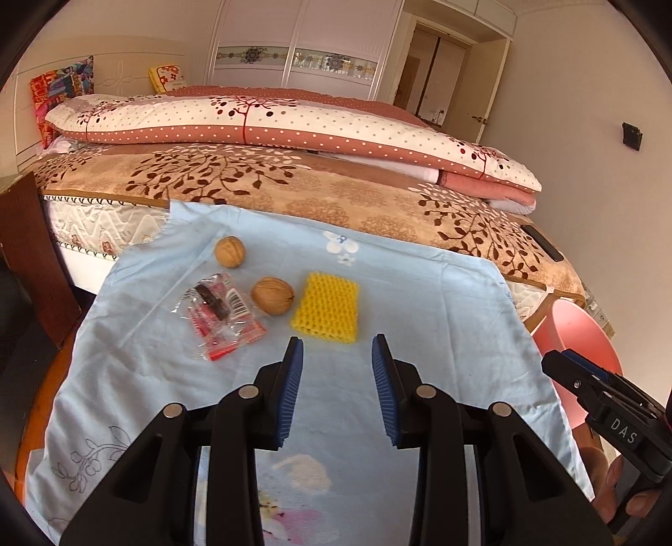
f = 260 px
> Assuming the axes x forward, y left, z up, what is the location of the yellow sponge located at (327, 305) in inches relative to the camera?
[9.5, 0.3, -1.1]
